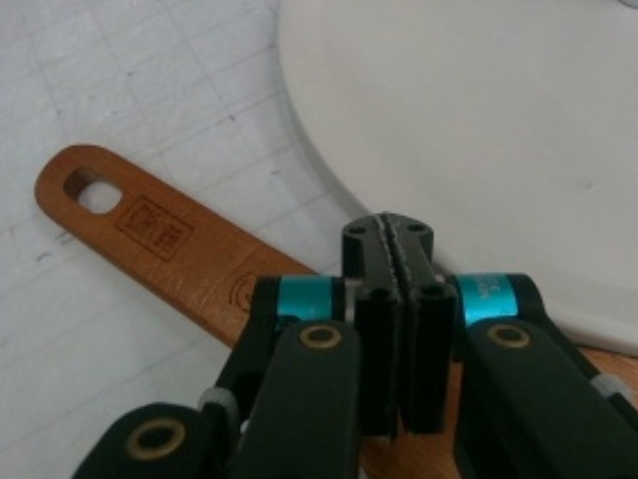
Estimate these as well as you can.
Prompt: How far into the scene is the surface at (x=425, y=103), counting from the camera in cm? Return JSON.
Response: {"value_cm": 12.9}

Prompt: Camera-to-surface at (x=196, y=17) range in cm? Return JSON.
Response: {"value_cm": 17.1}

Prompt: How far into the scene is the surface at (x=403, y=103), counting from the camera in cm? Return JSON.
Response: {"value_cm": 13.0}

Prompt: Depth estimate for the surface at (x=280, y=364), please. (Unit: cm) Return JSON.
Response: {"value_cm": 6.0}

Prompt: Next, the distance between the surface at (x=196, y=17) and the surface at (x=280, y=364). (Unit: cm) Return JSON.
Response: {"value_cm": 14.9}

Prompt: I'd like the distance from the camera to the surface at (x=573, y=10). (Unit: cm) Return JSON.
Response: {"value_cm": 13.5}

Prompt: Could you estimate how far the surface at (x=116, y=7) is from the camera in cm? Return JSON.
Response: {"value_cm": 18.0}

